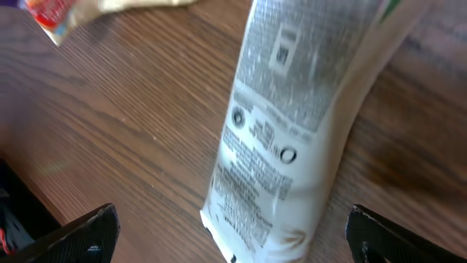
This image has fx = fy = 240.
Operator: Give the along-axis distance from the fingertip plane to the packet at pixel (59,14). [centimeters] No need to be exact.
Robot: 7
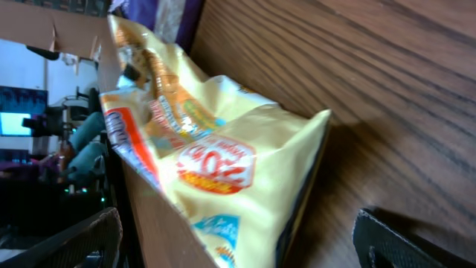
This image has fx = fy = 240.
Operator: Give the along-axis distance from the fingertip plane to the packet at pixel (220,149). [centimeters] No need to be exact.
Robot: 2
